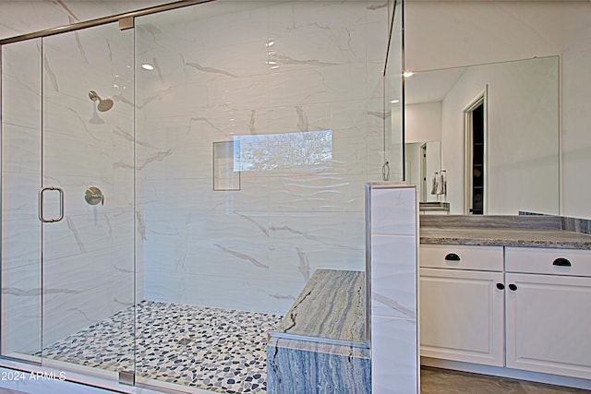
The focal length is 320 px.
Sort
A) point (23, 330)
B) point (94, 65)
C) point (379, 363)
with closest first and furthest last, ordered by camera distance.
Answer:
point (379, 363)
point (23, 330)
point (94, 65)

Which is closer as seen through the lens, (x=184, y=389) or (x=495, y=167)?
(x=184, y=389)

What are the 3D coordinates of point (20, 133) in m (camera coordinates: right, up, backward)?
(-1.78, 0.41, -2.08)

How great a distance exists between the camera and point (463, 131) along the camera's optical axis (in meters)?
2.24

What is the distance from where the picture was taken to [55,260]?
7.43 feet

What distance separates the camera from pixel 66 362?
186 cm

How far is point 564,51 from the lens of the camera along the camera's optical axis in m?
2.04

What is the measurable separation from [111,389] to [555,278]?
2296 mm

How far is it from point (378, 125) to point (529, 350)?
5.58ft

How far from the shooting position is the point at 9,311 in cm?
202

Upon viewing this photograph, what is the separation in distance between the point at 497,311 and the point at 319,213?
139 cm

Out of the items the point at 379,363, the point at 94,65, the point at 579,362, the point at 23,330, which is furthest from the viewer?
the point at 94,65

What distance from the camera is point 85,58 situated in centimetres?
247

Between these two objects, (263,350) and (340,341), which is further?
(263,350)

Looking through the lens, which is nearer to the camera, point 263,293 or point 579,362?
point 579,362

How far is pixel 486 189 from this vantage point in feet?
7.13

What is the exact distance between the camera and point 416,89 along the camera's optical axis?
2.29 m

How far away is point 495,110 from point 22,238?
10.6ft

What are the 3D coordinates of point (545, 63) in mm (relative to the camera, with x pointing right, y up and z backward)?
(1628, 873, -2090)

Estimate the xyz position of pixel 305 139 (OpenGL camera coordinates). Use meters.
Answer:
(0.08, 0.48, -2.69)

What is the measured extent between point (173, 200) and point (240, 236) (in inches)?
29.6

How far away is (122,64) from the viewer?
2758 mm

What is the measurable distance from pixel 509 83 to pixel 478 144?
435 mm
